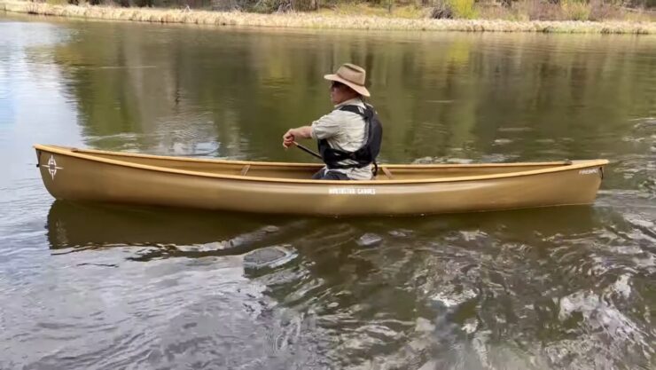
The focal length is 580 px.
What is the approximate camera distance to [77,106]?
1069 cm

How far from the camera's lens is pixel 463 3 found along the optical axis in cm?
3847

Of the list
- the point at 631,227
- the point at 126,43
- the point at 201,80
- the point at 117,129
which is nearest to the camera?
the point at 631,227

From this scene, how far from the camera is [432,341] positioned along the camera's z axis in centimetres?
388

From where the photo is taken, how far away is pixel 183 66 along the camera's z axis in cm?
1659

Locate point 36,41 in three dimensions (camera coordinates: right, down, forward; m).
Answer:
(-10.55, -5.20, 21.09)

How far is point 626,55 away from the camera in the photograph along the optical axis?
22234 mm

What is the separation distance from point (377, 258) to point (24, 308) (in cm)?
273

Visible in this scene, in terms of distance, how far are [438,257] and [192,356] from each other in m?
2.32

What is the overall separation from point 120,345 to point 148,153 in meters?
4.74

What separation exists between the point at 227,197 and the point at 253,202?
25 centimetres

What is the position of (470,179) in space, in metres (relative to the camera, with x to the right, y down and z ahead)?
(1.38, -0.05, 5.65)

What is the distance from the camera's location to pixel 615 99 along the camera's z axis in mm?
12852

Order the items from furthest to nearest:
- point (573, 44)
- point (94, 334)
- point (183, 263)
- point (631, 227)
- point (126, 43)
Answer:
point (573, 44) > point (126, 43) > point (631, 227) > point (183, 263) > point (94, 334)

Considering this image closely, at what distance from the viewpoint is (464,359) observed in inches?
146

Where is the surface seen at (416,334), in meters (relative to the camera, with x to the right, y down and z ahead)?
(0.60, 1.01, 3.95)

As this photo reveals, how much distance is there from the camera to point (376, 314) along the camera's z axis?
4184 millimetres

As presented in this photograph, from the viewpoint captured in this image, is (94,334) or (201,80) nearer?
(94,334)

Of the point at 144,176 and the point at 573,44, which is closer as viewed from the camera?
the point at 144,176

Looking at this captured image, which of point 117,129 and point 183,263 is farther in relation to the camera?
point 117,129

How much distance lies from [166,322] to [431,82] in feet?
39.4

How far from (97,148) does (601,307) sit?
6653mm

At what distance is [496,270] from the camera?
191 inches
